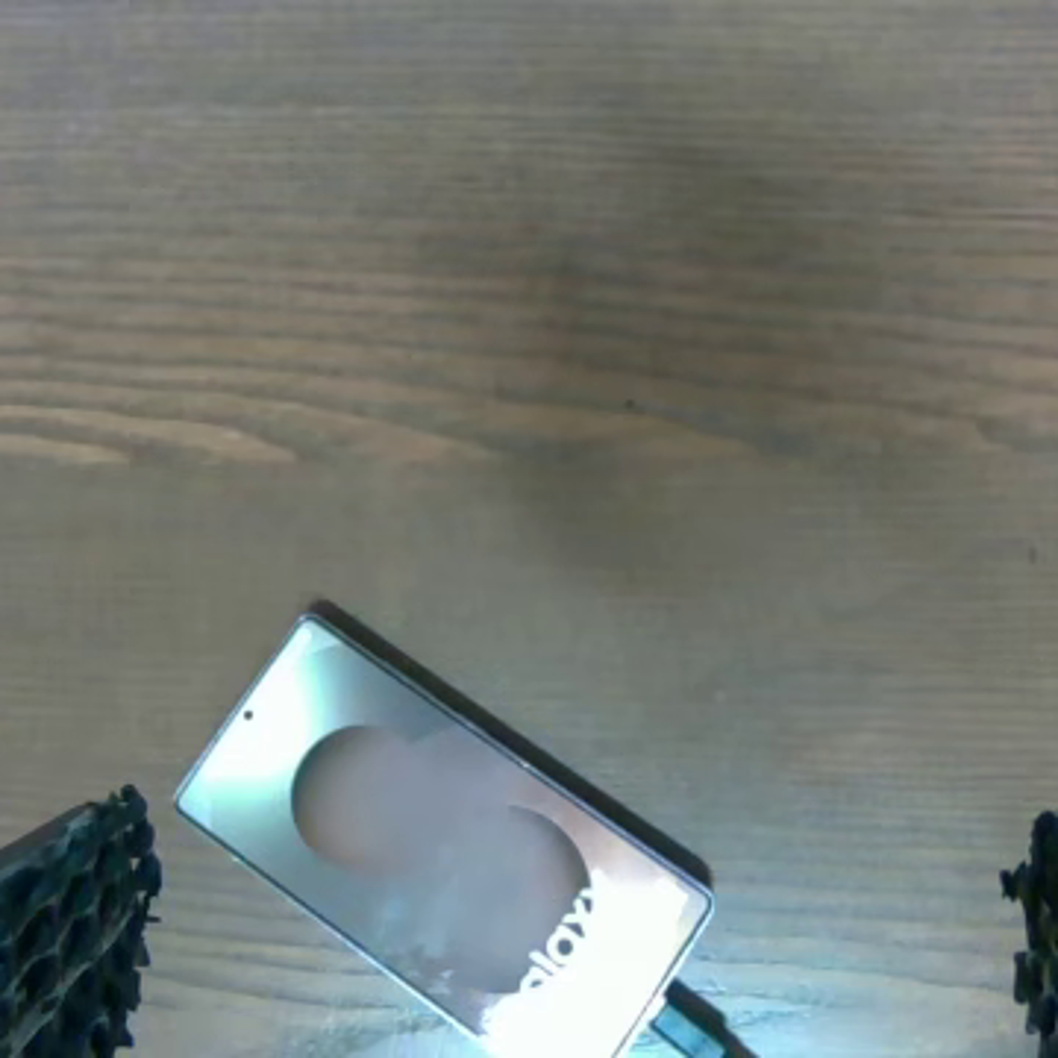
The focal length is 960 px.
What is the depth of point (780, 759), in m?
0.313
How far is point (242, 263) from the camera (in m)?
0.351
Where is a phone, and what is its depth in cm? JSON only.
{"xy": [512, 894], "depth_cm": 29.7}
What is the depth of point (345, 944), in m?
0.304
